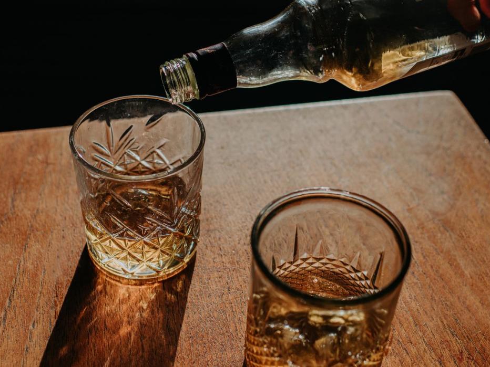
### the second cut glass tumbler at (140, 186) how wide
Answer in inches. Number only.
3.0

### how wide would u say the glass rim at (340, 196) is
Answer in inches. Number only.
3.3

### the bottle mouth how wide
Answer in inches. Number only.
1.0

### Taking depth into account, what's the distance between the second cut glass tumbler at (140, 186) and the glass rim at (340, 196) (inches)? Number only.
4.7

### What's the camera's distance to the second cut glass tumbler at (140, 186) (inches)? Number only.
22.1

